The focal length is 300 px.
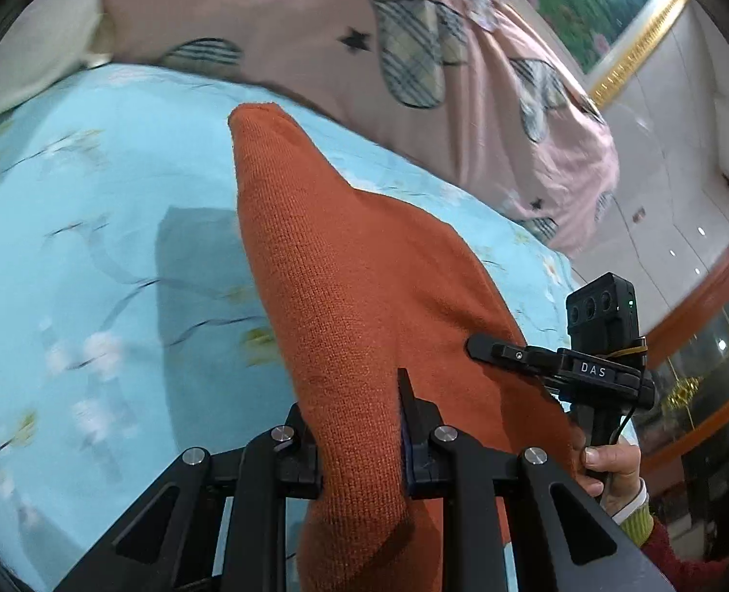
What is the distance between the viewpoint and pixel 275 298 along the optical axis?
9.3 cm

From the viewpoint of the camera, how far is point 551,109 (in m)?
0.453

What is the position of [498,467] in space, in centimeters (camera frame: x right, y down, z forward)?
(3.7, 4.7, 6.7)

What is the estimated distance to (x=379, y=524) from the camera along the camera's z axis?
6.3 centimetres

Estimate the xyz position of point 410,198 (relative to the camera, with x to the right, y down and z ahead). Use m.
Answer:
(0.070, -0.148, 0.435)

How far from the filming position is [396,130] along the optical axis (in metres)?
0.427

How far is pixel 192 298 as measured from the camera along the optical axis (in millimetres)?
173

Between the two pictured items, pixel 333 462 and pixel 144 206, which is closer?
pixel 333 462

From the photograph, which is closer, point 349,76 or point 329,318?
point 329,318

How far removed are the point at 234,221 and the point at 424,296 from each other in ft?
0.536

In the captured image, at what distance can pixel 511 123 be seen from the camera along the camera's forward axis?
17.80 inches

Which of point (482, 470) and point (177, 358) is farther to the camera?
point (177, 358)

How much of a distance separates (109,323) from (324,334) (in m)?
0.145

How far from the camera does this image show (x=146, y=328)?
143mm

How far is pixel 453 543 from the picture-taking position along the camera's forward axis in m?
0.044

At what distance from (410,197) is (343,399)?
1.337ft

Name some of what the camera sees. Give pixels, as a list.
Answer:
- pink quilt (297, 23)
- light blue bedsheet (103, 226)

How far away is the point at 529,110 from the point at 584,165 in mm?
293
